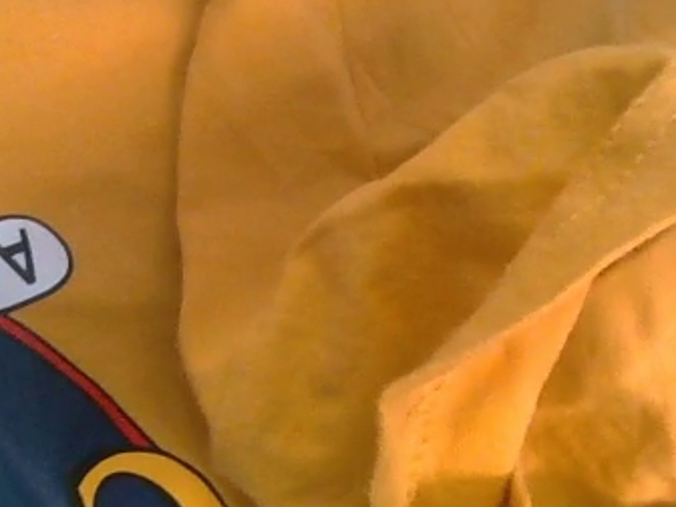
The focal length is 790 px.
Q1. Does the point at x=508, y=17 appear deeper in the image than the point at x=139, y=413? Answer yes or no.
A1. yes

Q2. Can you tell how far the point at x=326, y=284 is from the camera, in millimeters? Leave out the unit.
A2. 152

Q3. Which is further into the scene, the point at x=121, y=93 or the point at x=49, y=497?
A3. point at x=121, y=93

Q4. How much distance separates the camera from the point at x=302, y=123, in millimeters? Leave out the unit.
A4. 194

